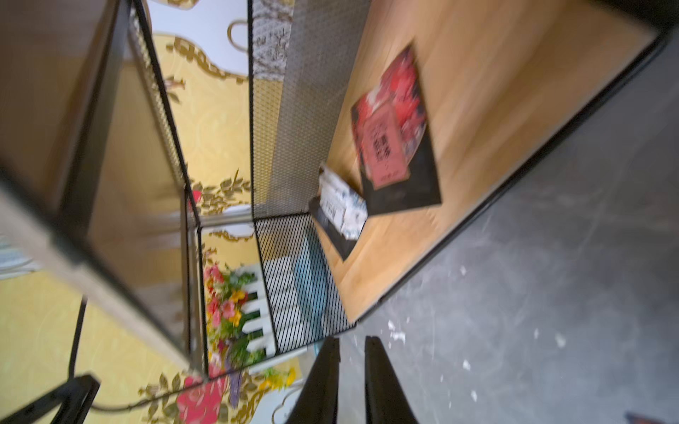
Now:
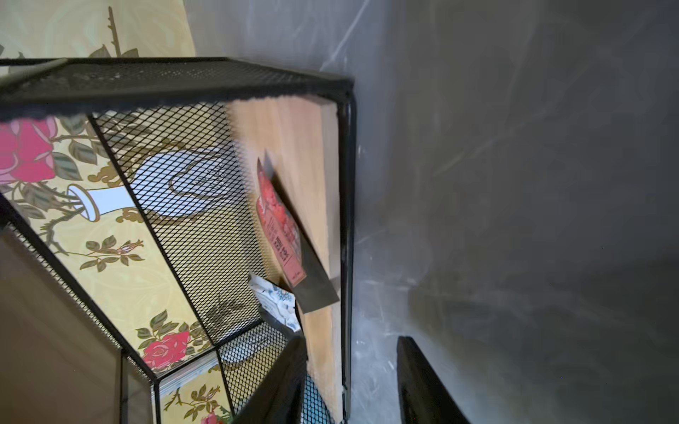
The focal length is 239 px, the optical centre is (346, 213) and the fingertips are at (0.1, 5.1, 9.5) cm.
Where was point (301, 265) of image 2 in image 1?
[406, 164]
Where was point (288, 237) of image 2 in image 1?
[403, 135]
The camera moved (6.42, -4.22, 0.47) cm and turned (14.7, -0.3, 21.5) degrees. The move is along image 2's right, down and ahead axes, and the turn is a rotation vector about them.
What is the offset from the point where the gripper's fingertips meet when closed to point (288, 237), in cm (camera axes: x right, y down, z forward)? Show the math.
In image 1: (403, 135)
Lens distortion: small
Corrected for the turn = (403, 135) rotated by (-14.7, 0.3, -21.5) degrees = (381, 183)
Shift in x = 381 - 288 = 93 px
Pixels from centre = 381 - 346 = 35 px
Depth = (focal length × move right - pixels from centre × move ahead) / shift = (239 × 6.42 - 35 × 0.47) / 93 = (1534.38 - 16.45) / 93 = 1517.93 / 93 = 16.3 cm
Right of the camera = (x - centre x) × depth / focal length = (288 - 346) × 16.3 / 239 = -4.0 cm
Down from the camera = (y - centre y) × depth / focal length = (237 - 213) × 16.3 / 239 = 1.6 cm
From the fingertips = (right, down, depth) - fingertips = (-4.0, 1.6, 16.3) - (0.1, 5.1, 9.5) = (-4.1, -3.5, 6.8) cm
Between the fingers? no
